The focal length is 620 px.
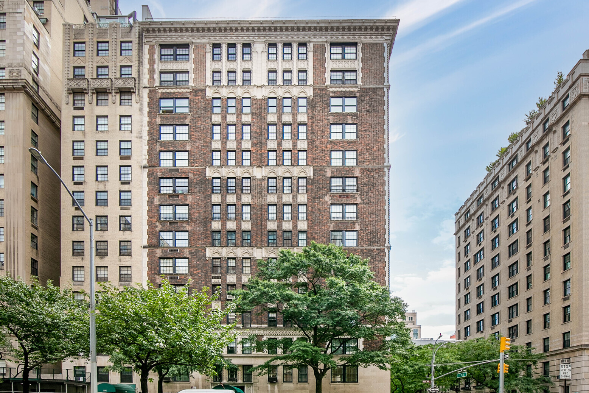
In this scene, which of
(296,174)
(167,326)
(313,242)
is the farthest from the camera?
(296,174)

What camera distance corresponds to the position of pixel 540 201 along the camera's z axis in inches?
2818

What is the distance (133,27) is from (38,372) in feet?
115

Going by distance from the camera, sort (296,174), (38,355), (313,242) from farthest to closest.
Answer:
(296,174)
(313,242)
(38,355)

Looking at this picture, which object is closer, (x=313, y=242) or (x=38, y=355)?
(x=38, y=355)

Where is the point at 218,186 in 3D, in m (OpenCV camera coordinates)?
(-7.63, -1.00, 62.69)

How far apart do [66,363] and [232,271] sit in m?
18.0

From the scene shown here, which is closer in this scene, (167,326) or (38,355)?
(167,326)

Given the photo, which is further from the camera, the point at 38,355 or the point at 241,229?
the point at 241,229

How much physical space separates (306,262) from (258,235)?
1179 centimetres

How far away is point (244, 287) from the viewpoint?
60.6 m

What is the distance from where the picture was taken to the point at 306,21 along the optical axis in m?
63.7

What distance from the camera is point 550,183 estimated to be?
224 feet

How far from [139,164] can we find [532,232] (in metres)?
45.5

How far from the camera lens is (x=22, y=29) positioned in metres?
62.1

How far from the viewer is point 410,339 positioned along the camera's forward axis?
175ft

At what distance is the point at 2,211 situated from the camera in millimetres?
59765

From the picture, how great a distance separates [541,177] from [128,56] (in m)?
47.8

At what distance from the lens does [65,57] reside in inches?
2559

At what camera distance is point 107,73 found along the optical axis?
64877mm

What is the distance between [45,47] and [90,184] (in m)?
16.8

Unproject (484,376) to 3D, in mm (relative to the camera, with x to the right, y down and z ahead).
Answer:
(20761, 19664, 67836)

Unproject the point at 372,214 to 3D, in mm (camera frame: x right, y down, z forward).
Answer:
(7682, 1810, 61383)
